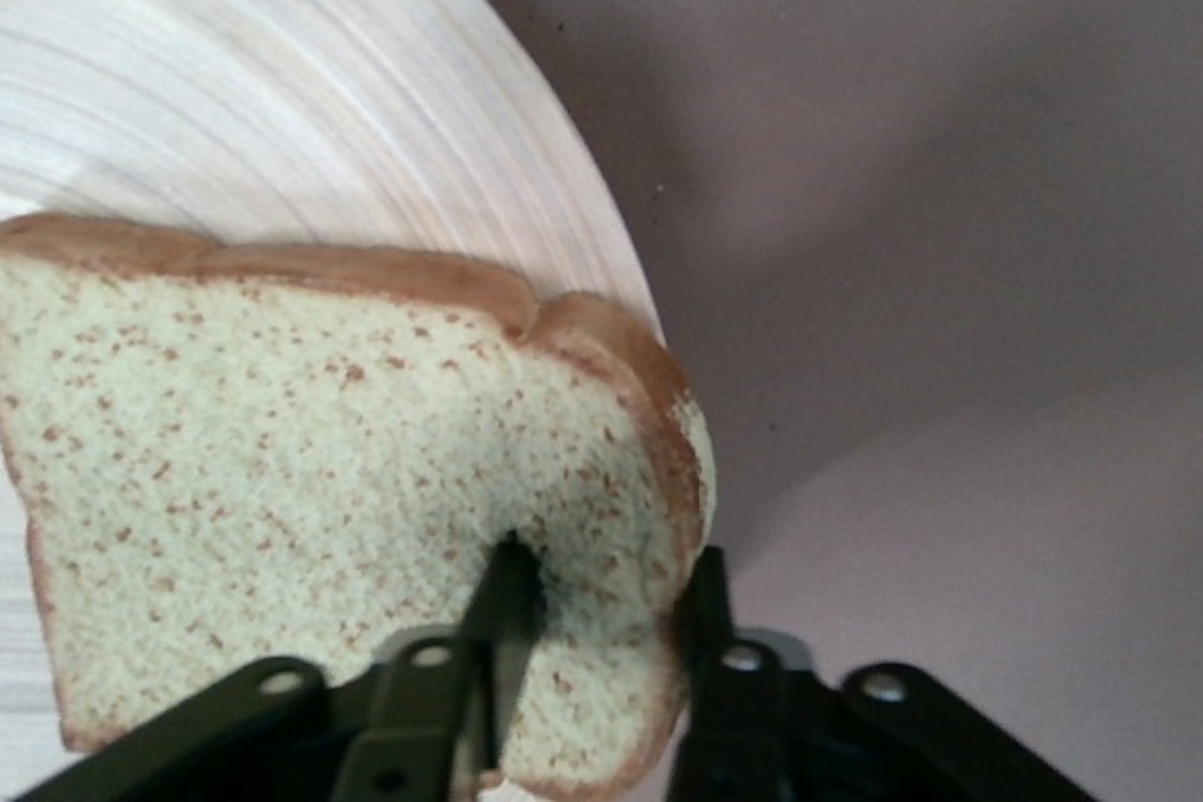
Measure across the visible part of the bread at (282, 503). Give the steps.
Actual span ≈ 13.0 cm
Edge pixels: (9, 475), (703, 548)
Apparent span = sqrt((703 - 9)^2 + (548 - 475)^2) = 698 px
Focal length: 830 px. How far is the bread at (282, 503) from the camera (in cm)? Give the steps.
Depth = focal length * actual span / apparent span = 830 * 13.0 / 698 = 15.5 cm
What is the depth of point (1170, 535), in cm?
21.6
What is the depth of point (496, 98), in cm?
13.8
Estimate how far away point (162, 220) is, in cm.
15.4
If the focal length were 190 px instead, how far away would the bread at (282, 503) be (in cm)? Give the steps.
Depth = focal length * actual span / apparent span = 190 * 13.0 / 698 = 3.5 cm
